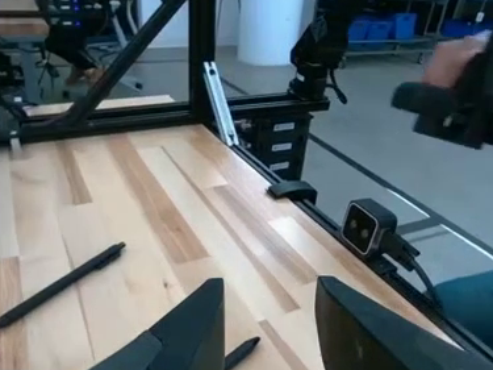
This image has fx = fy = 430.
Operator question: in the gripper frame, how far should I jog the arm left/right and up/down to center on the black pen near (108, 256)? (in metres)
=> It's 0.137 metres left and 0.120 metres down in the gripper's frame.
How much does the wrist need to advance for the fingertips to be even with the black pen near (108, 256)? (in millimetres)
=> 289 millimetres or so.
